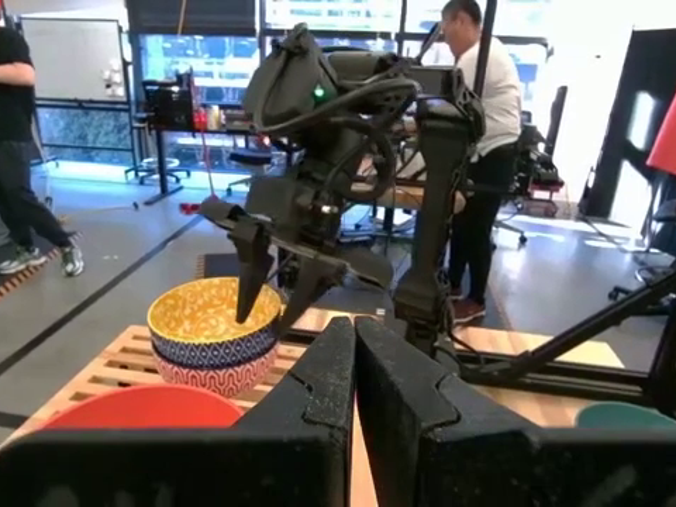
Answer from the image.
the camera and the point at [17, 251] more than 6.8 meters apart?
no
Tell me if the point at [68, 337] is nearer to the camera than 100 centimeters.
no
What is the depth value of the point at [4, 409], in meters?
1.70 meters
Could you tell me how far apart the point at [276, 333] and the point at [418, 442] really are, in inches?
15 inches
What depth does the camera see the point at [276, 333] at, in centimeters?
44 centimeters
